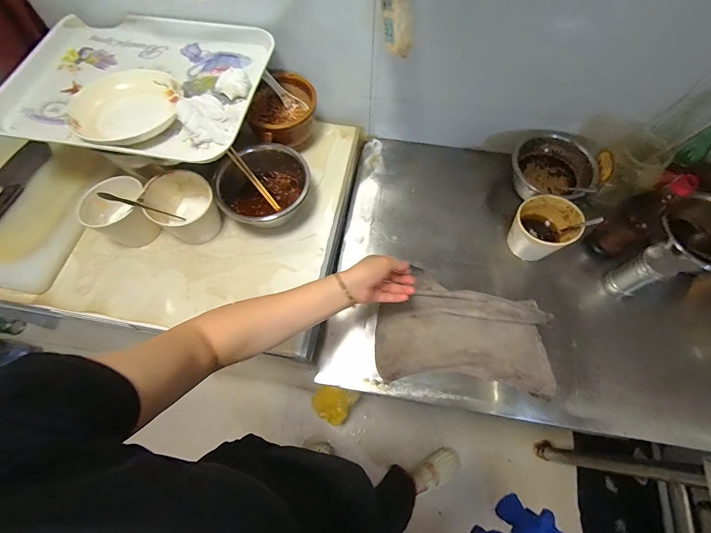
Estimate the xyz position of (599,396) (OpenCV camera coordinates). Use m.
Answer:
(0.430, 0.230, 0.621)

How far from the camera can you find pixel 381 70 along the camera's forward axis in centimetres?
70.8

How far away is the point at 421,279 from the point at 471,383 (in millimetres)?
213

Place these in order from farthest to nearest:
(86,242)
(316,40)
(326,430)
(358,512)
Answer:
1. (326,430)
2. (316,40)
3. (86,242)
4. (358,512)

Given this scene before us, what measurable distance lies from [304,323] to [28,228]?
616 millimetres

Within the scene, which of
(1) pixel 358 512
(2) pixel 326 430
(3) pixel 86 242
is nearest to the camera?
(1) pixel 358 512

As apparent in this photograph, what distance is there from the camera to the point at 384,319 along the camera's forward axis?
677 millimetres

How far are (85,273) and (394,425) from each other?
3.599ft

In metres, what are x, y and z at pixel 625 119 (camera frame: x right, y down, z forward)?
(0.527, -0.286, 0.686)

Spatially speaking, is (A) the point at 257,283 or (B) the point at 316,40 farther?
(B) the point at 316,40

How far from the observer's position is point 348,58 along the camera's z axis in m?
0.79

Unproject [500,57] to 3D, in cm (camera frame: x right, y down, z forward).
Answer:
(26.5, -38.1, 64.1)

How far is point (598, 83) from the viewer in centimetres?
64.4

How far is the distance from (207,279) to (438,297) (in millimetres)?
442

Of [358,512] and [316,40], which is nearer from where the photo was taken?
[358,512]

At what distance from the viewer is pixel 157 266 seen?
2.192ft

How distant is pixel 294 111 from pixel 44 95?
1.502 ft

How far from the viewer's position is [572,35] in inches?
23.25

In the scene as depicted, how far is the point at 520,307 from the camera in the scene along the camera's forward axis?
0.68 meters

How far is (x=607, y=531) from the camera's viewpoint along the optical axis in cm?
115.7

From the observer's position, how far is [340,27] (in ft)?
2.34

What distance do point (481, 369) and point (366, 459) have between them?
34.02 inches

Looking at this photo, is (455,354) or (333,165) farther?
(333,165)
